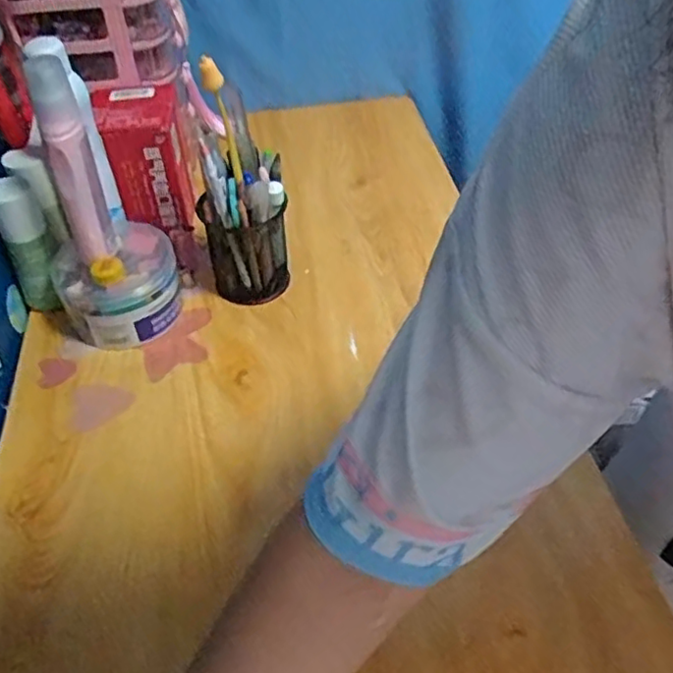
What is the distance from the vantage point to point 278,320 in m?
0.709

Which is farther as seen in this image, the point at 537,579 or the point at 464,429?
the point at 537,579

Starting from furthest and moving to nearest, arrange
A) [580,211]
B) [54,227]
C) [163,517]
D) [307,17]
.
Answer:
1. [307,17]
2. [54,227]
3. [163,517]
4. [580,211]

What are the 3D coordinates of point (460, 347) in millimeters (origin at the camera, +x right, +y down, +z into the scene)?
(48, 4, 261)

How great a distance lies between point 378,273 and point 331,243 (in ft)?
0.254

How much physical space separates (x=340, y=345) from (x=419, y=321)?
0.393 metres

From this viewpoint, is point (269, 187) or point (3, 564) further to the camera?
point (269, 187)

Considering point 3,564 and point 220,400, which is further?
point 220,400

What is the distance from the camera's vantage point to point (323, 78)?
3.423ft

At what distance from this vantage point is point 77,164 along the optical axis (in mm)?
576

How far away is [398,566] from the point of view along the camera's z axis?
1.003 feet

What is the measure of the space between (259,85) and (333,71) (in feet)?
0.502

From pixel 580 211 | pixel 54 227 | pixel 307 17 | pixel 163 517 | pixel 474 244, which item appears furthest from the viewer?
pixel 307 17

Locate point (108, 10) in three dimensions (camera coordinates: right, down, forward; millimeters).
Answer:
(-241, -345, 697)

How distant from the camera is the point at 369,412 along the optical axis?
1.007 feet

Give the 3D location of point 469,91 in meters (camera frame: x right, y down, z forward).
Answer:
(0.197, -0.364, 0.998)

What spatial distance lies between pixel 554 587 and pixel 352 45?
0.847 m

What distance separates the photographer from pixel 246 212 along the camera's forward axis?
63.2 cm

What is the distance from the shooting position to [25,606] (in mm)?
487

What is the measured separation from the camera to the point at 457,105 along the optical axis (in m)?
1.000

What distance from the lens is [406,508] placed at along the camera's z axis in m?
0.289

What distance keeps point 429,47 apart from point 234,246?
1.715 feet

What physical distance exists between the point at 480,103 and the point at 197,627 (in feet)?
2.716
